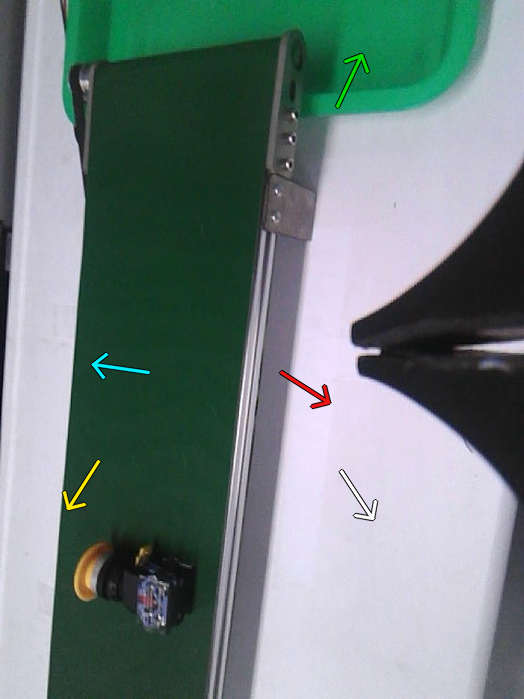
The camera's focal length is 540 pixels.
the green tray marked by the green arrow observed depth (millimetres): 354
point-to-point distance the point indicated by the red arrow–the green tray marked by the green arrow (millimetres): 231
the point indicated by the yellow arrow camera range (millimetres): 415
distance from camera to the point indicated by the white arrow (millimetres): 367
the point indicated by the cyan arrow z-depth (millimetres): 396
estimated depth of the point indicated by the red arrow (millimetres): 380
